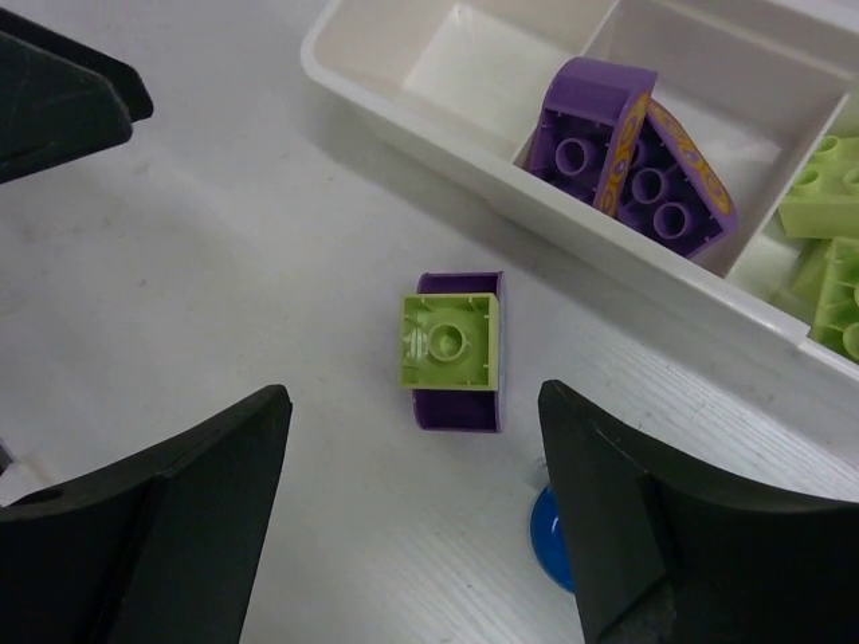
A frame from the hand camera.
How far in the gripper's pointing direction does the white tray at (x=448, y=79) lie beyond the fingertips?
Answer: ~6.7 inches.
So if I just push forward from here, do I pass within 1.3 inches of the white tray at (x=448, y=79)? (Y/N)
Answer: Y.
